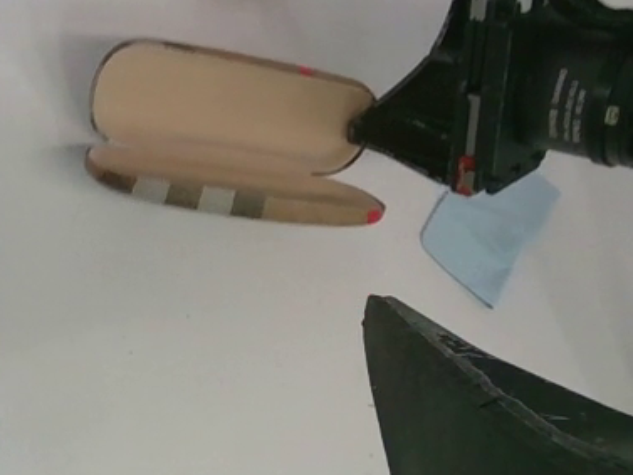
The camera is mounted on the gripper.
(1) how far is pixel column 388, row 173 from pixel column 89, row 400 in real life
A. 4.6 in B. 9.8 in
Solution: B. 9.8 in
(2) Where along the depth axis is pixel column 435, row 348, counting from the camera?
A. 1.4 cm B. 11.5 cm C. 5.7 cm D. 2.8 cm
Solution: B. 11.5 cm
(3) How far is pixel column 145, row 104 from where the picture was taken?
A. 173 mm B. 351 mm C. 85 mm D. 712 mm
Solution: B. 351 mm
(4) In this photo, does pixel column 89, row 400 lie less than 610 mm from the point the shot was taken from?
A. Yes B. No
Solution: A. Yes
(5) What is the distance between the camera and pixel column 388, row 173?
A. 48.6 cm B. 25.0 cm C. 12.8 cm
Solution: A. 48.6 cm
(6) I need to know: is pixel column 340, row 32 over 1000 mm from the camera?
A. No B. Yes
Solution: A. No
